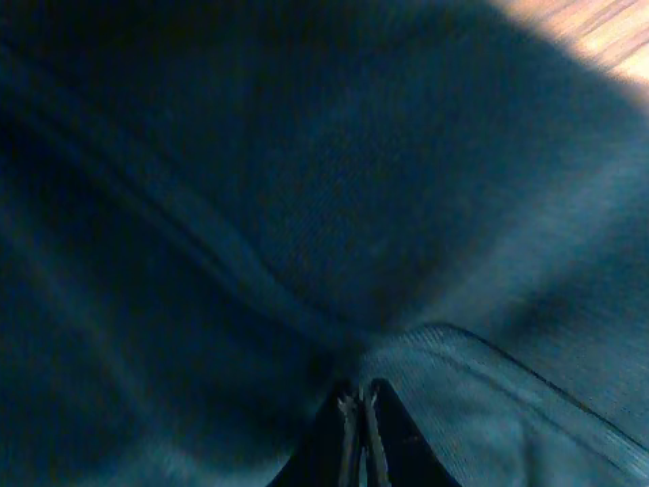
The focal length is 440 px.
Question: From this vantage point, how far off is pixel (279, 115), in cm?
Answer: ~10.3 centimetres

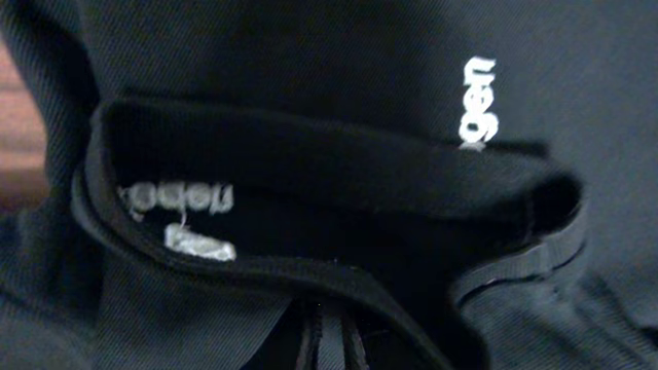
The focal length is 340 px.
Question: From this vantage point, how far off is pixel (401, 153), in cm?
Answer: ~9.8 centimetres

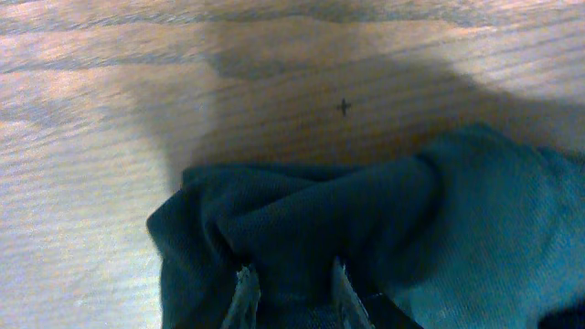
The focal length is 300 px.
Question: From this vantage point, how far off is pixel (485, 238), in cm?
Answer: ~10.1 centimetres

